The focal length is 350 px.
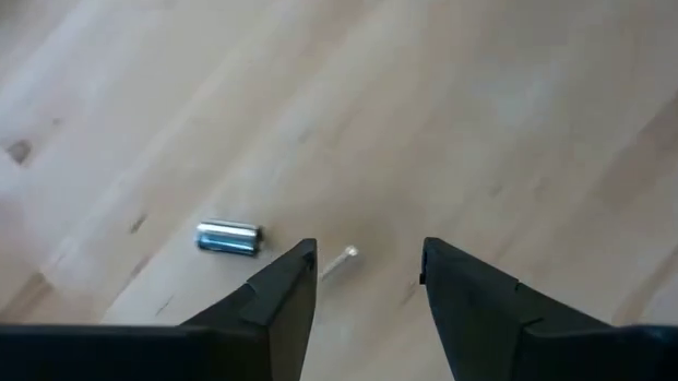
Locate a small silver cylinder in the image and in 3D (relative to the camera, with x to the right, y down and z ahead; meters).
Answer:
(228,238), at (-0.053, 0.023, 0.170)

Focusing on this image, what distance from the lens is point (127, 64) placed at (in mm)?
189

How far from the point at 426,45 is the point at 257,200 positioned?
0.367 ft

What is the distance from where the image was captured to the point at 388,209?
0.549 ft

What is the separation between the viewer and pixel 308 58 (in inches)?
6.97

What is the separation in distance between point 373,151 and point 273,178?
5.1 centimetres

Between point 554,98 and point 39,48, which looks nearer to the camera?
point 554,98

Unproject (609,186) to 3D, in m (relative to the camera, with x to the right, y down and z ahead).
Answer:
(0.122, -0.002, 0.156)

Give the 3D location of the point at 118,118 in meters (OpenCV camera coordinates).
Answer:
(-0.117, -0.038, 0.187)

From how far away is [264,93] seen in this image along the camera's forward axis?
178 mm

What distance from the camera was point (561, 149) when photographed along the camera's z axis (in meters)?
0.160

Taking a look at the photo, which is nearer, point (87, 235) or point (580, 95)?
point (580, 95)

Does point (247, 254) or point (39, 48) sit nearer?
point (247, 254)

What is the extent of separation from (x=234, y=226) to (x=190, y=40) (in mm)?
100

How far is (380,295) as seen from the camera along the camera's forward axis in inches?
6.49

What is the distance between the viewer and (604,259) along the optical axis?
15.4 centimetres

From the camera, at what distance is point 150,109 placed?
0.185m

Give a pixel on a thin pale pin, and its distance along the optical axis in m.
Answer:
[340,261], 0.168 m

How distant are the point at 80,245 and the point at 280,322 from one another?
175mm
